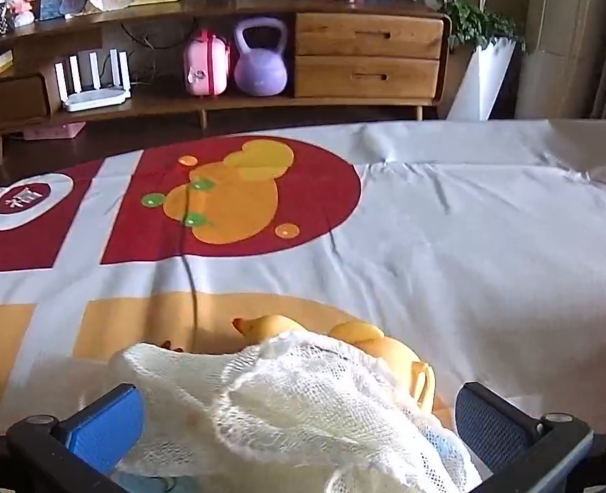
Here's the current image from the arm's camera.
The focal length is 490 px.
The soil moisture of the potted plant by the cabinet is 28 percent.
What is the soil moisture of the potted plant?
The potted plant's soil moisture is 28 percent.
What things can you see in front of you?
I can see a white mesh cloth, yellow toys, a table with a printed cover, a wooden cabinet, a purple kettlebell, a pink case, a white router and a potted plant.
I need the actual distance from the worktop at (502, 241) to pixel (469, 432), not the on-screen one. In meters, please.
0.285
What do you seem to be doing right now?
I seem to be handling a white mesh cloth or bag near some yellow toys on the table.
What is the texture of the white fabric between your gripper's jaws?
A fine, net-like mesh
